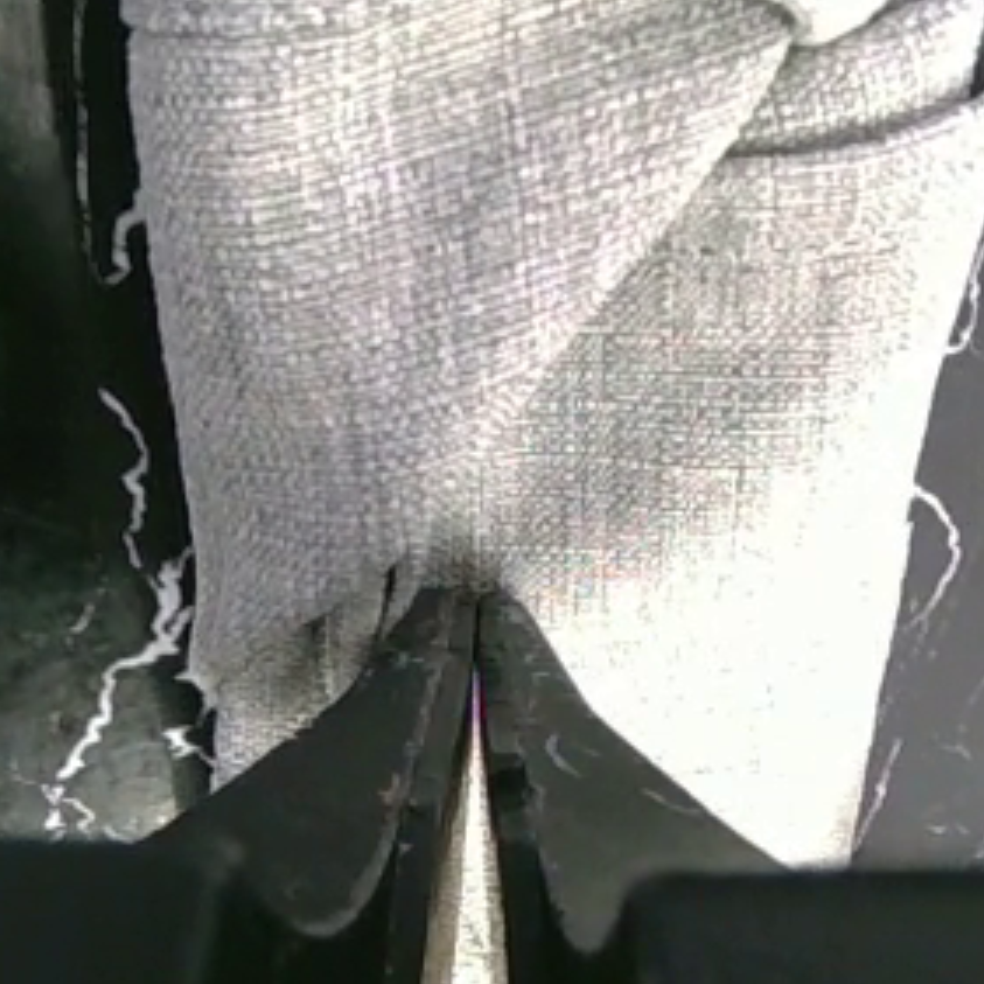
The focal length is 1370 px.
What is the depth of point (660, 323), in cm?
13.1
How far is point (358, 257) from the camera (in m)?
0.119
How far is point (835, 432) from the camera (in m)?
0.139
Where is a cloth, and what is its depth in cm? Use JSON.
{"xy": [562, 201], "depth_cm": 11.9}
